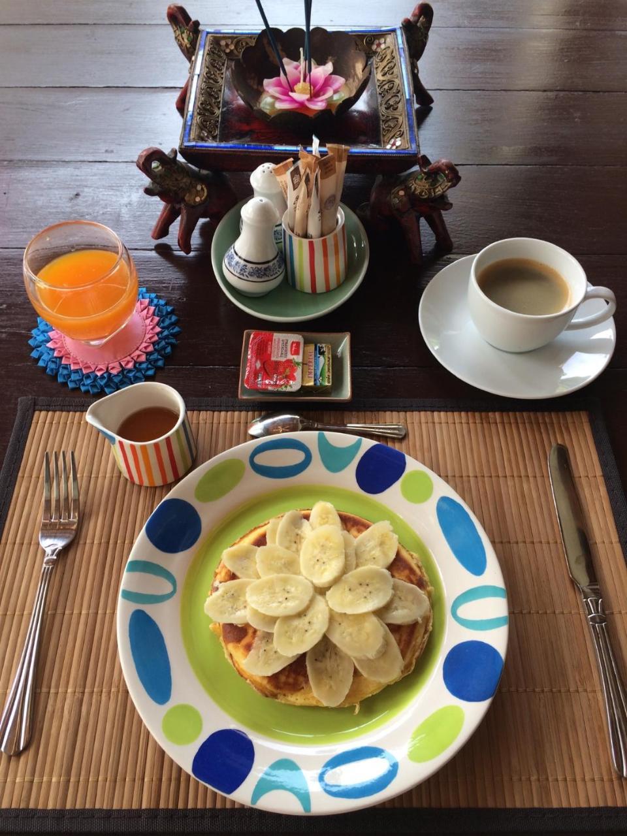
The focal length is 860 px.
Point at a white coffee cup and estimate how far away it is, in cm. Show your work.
Location: (528, 324)
Endpoints: (468, 302), (612, 293)
Size in the image = sqrt((612 - 468)**2 + (302 - 293)**2) = 144 px
True size ~ 11.3 cm
Depth = focal length * true size / size in the image = 860 * 11.3 / 144 = 67.5 cm
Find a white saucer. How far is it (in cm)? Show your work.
Location: (507, 366)
Endpoints: (418, 316), (600, 373)
Size in the image = sqrt((600 - 418)**2 + (373 - 316)**2) = 191 px
True size ~ 15.5 cm
Depth = focal length * true size / size in the image = 860 * 15.5 / 191 = 69.8 cm
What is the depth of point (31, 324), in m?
0.733
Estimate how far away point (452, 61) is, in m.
0.905
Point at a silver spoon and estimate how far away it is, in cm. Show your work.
Location: (305, 424)
Endpoints: (250, 424), (405, 430)
Size in the image = sqrt((405 - 250)**2 + (430 - 424)**2) = 155 px
True size ~ 12.2 cm
Depth = focal length * true size / size in the image = 860 * 12.2 / 155 = 67.7 cm
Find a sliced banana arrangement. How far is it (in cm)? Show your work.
Location: (320, 603)
Endpoints: (221, 554), (422, 644)
Size in the image = sqrt((422 - 221)**2 + (644 - 554)**2) = 220 px
True size ~ 14.4 cm
Depth = focal length * true size / size in the image = 860 * 14.4 / 220 = 56.3 cm
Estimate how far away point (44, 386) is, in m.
0.700
